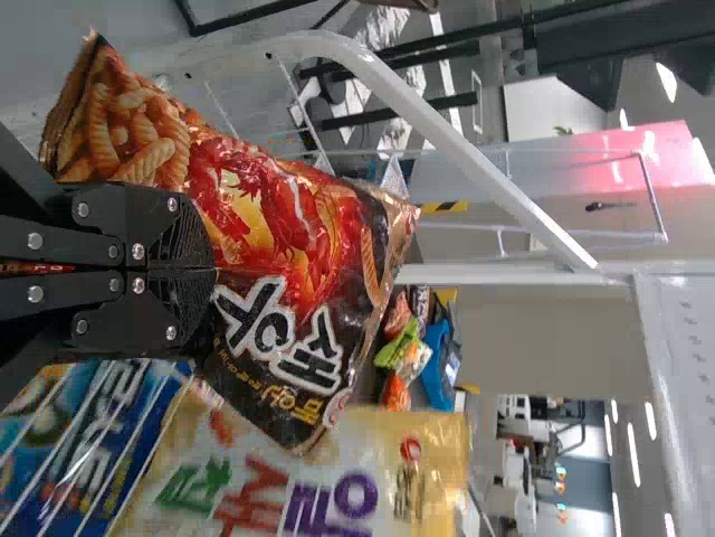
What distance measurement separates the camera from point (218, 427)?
31.1 centimetres

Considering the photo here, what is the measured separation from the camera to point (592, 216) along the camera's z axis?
1829 mm

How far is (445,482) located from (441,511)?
0.017m

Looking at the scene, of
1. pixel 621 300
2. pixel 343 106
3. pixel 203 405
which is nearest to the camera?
pixel 203 405

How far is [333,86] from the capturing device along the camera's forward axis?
2577 millimetres

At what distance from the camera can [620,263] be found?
377mm

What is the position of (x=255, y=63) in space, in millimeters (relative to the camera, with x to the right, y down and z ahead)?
(-78, -147, 318)

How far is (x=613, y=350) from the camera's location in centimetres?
182.9

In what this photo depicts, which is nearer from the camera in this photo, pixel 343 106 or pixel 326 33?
pixel 326 33

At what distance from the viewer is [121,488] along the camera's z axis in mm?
330

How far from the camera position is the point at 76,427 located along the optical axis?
13.15 inches

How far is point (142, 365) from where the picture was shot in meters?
0.365

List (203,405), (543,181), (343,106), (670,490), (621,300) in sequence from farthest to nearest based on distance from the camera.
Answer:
1. (343,106)
2. (543,181)
3. (621,300)
4. (203,405)
5. (670,490)

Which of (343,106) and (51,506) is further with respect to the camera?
(343,106)

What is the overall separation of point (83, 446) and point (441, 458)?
0.874 feet

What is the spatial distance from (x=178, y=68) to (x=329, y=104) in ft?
7.748

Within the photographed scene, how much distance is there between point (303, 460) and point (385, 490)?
5.5cm

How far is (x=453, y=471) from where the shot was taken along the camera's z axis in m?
0.285

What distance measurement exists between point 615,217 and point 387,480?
1.832 metres

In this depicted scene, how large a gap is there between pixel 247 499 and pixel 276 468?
0.081 ft

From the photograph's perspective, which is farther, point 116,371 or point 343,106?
point 343,106

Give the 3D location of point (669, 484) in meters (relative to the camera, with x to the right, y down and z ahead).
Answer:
(0.192, 0.137, 0.273)

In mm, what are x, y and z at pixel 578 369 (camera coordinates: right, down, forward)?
(971, 469, 1971)
